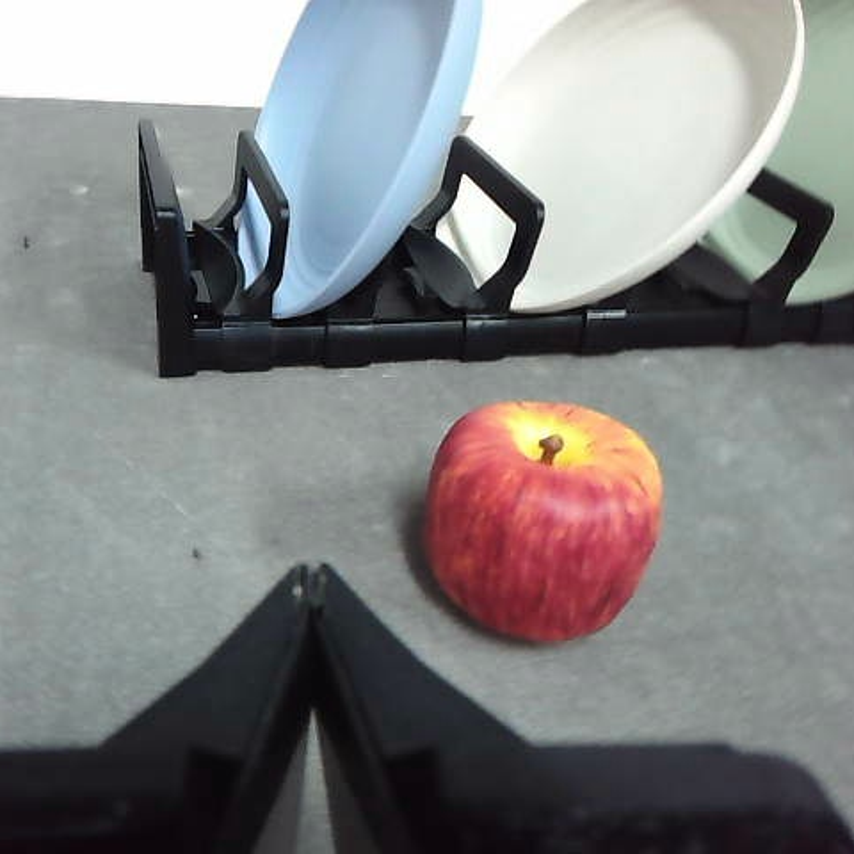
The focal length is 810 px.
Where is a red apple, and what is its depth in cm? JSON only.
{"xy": [543, 490], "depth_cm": 23.4}
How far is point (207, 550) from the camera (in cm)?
28.8
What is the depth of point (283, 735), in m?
0.10
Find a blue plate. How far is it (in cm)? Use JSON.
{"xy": [358, 120], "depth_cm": 41.1}
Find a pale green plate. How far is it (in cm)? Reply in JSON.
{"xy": [821, 155], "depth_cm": 47.0}
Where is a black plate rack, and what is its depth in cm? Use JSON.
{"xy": [417, 310], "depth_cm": 43.5}
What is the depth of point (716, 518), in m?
0.33
